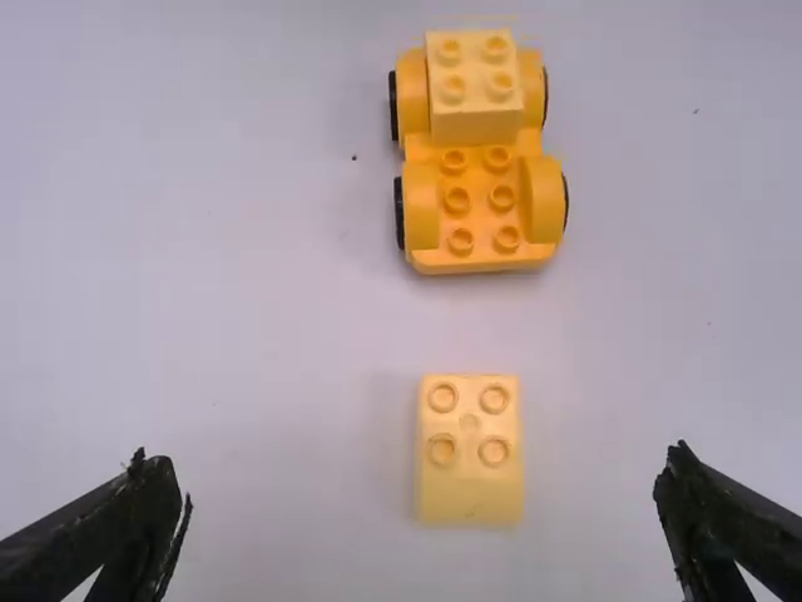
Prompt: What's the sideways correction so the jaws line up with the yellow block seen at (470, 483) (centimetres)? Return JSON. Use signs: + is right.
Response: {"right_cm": 1.7}

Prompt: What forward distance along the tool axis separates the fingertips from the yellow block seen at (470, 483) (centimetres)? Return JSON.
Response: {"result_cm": 4.0}

